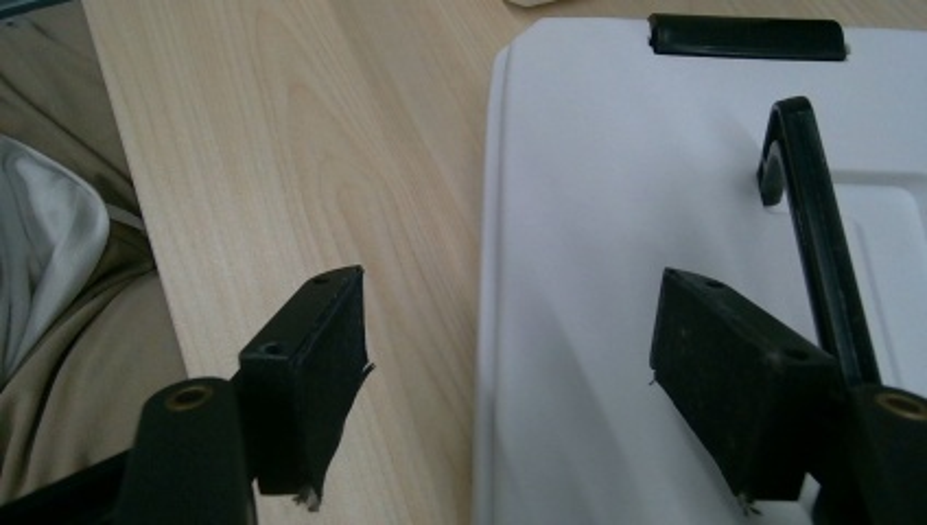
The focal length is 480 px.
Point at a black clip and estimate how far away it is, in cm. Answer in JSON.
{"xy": [751, 36], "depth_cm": 16.9}
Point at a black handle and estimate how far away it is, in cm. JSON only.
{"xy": [807, 187], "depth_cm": 10.9}
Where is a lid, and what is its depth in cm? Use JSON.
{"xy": [656, 165], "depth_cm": 15.4}
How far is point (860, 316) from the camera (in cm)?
9.9
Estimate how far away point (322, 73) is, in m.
0.198
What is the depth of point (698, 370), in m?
0.084
